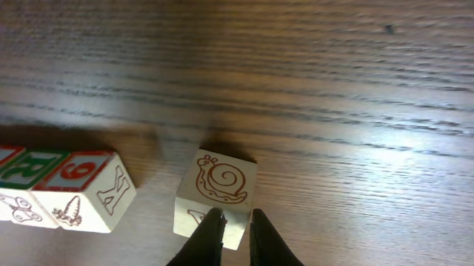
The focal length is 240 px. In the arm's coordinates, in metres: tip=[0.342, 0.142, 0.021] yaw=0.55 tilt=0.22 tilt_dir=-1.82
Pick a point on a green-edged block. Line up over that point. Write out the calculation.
Green-edged block: at (30, 166)
Where the gripper would land: (234, 220)
Gap right in the image ≈ -0.109 m
Gap up in the image ≈ -0.002 m
Image right, in the arm's axes = (cos(yaw), sin(yaw)) = (cos(0.55), sin(0.55)) = (0.853, 0.523)
Image up, in the arm's axes = (-sin(yaw), cos(yaw)) = (-0.523, 0.853)
Move = gap right · image right + gap up · image up = -0.109 · (0.853, 0.523) + (-0.002) · (-0.523, 0.853) = (-0.092, -0.059) m
New position = tip + move = (0.342, 0.142) + (-0.092, -0.059) = (0.250, 0.083) m
Distance to move = √((-0.092)² + (-0.059)²) = 0.109 m
Lined up before the move (within 0.02 m)? 0.109 ≥ 0.02, so no
